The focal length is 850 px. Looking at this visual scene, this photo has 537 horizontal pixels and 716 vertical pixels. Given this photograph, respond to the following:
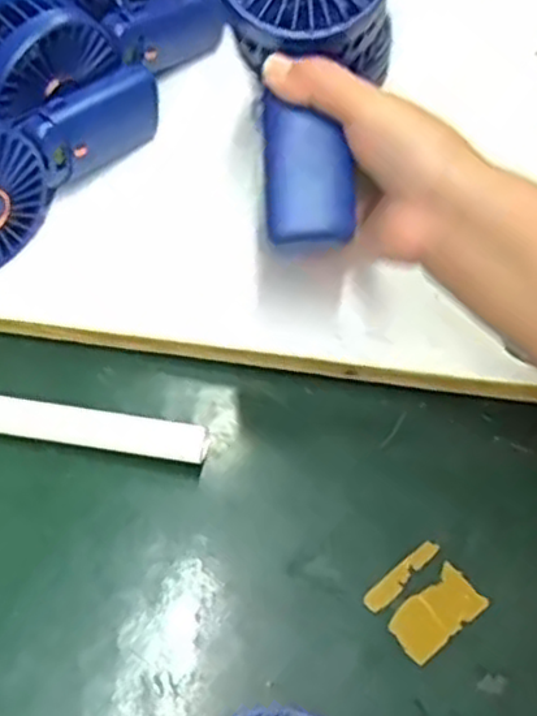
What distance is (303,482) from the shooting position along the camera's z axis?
469mm

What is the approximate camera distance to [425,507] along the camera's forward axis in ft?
1.549

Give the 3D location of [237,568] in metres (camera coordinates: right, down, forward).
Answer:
(-0.016, 0.111, 0.439)

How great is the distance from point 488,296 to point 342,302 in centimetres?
11.2

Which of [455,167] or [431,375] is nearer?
[455,167]

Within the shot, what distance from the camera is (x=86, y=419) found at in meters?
0.463

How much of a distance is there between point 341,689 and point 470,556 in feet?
0.333

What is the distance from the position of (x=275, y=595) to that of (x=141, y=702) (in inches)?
3.43

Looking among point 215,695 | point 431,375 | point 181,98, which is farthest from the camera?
point 181,98

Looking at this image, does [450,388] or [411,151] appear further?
[450,388]

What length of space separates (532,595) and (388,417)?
0.410 ft

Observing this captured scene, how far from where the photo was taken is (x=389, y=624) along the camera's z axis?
43.7cm

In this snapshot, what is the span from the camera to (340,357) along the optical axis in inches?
19.29

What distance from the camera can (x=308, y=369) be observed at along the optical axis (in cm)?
49.4

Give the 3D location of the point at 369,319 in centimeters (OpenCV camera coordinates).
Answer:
(5.8, -2.1, 50.1)

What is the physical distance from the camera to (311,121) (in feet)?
1.391

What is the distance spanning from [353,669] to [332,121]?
269mm

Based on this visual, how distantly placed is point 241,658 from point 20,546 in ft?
0.428

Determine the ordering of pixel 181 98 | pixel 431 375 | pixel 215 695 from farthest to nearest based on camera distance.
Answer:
pixel 181 98
pixel 431 375
pixel 215 695

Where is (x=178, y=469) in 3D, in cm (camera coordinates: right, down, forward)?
(-4.9, 6.1, 45.9)

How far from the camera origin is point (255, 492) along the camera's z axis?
0.459 m

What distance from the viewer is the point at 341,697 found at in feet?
1.364

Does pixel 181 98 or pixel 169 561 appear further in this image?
pixel 181 98
